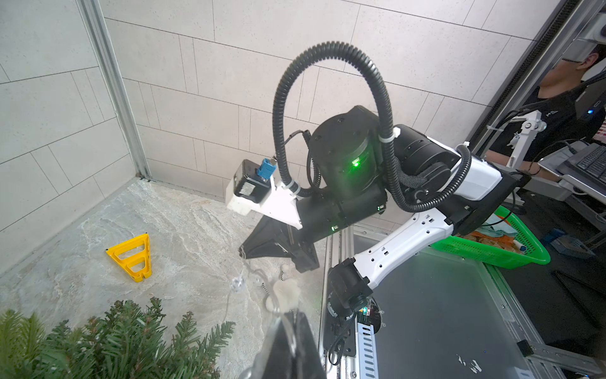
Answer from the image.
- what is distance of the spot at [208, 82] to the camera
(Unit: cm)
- 58.4 centimetres
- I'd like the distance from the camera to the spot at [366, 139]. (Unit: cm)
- 19.6 centimetres
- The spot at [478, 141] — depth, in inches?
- 20.6 inches
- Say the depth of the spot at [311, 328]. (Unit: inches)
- 19.2 inches
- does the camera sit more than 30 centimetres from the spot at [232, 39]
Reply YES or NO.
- YES
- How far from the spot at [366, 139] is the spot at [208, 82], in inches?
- 21.8 inches
